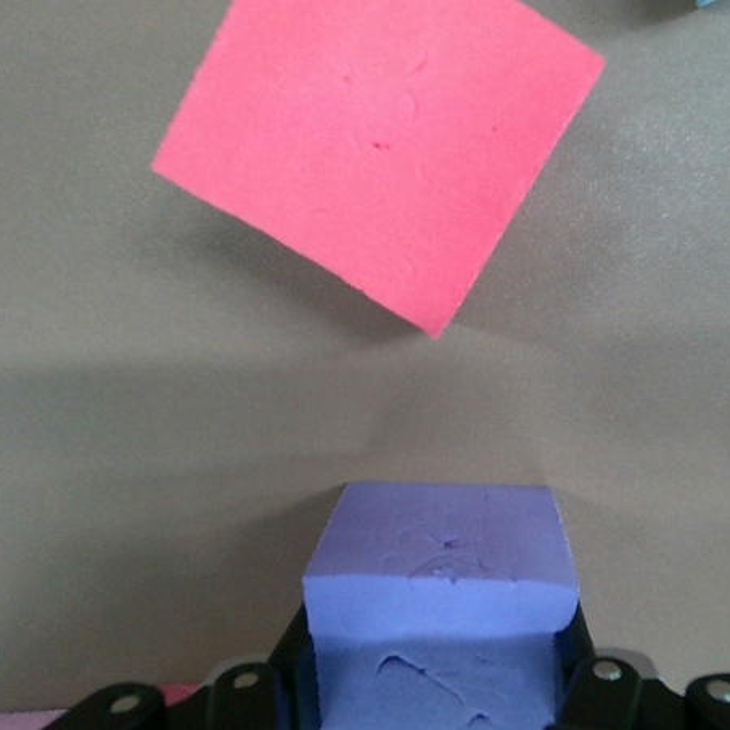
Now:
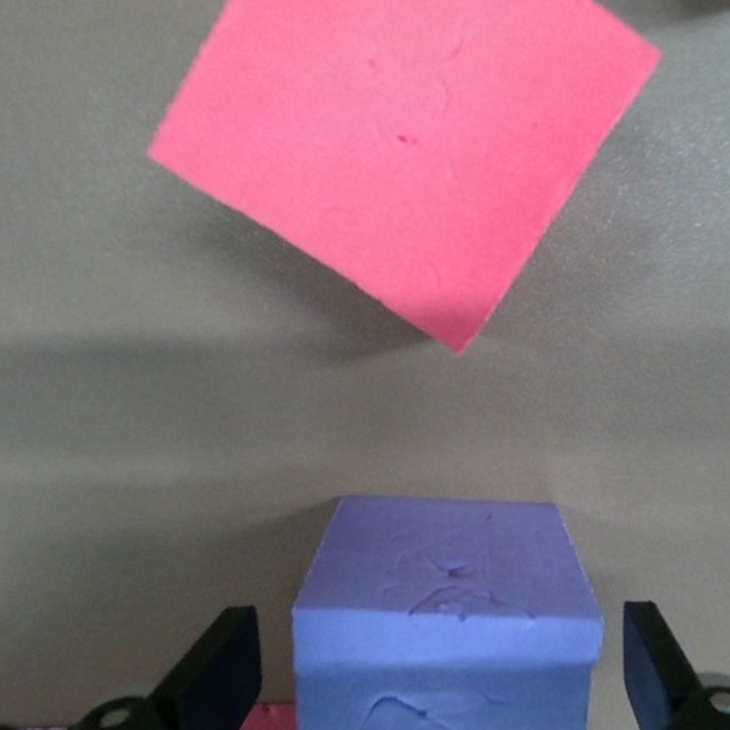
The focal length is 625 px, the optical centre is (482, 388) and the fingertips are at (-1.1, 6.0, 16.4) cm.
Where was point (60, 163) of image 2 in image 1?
[72, 180]
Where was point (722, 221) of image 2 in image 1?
[688, 211]
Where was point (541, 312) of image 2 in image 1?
[520, 303]
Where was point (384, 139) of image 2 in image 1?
[360, 146]
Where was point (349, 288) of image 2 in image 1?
[338, 284]
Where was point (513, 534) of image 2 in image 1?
[507, 513]
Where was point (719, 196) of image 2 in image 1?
[684, 188]
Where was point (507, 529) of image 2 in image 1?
[501, 509]
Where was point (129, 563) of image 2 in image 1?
[147, 551]
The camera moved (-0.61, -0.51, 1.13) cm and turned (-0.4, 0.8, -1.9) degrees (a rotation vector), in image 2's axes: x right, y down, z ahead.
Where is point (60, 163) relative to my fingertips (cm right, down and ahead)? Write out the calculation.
Match in image 1: (72, 180)
Lens distortion: small
Corrected for the turn = (72, 180) rotated by (0.4, -0.8, 1.9) degrees = (66, 159)
Disparity in x = 66 - 60 = 6 px, too small to triangulate
Estimated depth ≈ 15.4 cm
Right of the camera ≈ -10.6 cm
Down from the camera ≈ -5.6 cm
Offset = (right, down, depth) - fingertips = (-10.6, -5.6, 15.4) - (-1.1, 6.0, 16.4) = (-9.5, -11.6, -1.0) cm
Between the fingers? no
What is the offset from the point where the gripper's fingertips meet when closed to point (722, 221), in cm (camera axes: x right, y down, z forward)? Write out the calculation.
Match in image 1: (688, 211)
Lens distortion: small
Corrected for the turn = (688, 211) rotated by (0.4, -0.8, 1.9) degrees = (685, 214)
Disparity in x = 685 - 722 = -37 px
Pixels from centre = 685 - 482 = 203 px
Depth = (focal length · move right - pixels from centre · move ahead) / disparity = (625 · (-0.61) - 203 · 1.13) / (-37) = (-381.25 - 229.39) / (-37) = -610.64 / (-37) = 16.5 cm
Right of the camera = (x - centre x) · depth / focal length = (722 - 482) · 16.5 / 625 = 6.3 cm
Down from the camera = (y - centre y) · depth / focal length = (221 - 388) · 16.5 / 625 = -4.4 cm
Offset = (right, down, depth) - fingertips = (6.3, -4.4, 16.5) - (-1.1, 6.0, 16.4) = (7.4, -10.4, 0.1) cm
Between the fingers? no
